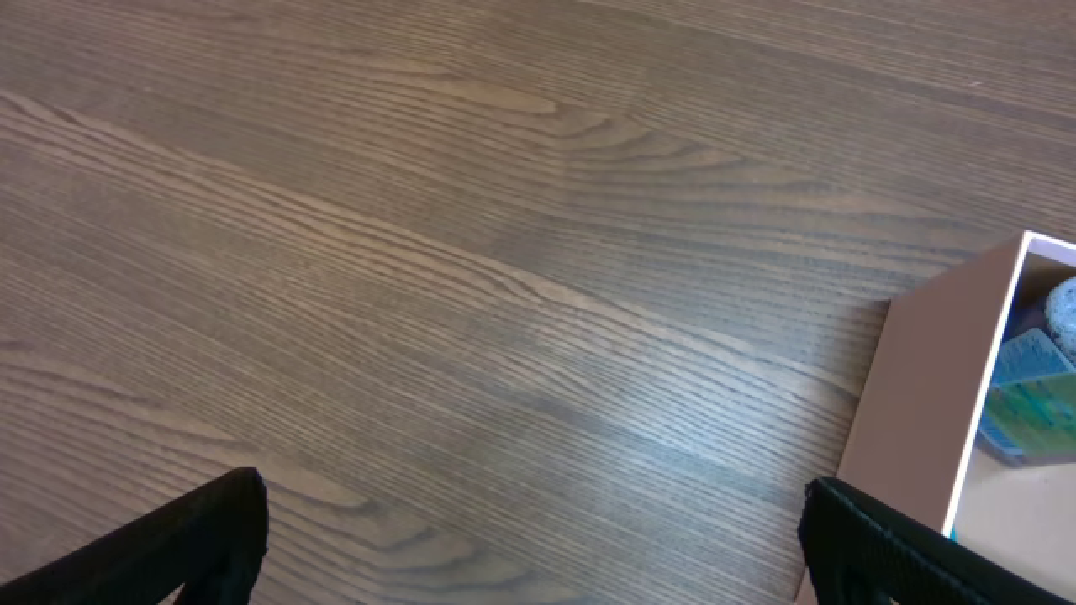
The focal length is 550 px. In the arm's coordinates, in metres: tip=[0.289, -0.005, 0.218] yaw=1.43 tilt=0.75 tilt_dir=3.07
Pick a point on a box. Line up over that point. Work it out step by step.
Box: pixel (910, 456)
Spot straight below the gripper: (561, 477)
Error right in the picture ≈ 0.155 m
Error up in the picture ≈ 0.011 m
Picture right, in the arm's axes = (cos(yaw), sin(yaw)) = (cos(1.43), sin(1.43)) = (0.140, 0.990)
Picture up, in the arm's axes = (-sin(yaw), cos(yaw)) = (-0.990, 0.140)
Move = error right × picture right + error up × picture up = 0.155 × (0.140, 0.990) + 0.011 × (-0.990, 0.140) = (0.011, 0.155) m
Goal = tip + move = (0.289, -0.005) + (0.011, 0.155) = (0.300, 0.150) m
Distance to move = √(0.011² + 0.155²) = 0.155 m
Already lined up (within 0.02 m)? 0.155 ≥ 0.02, so no
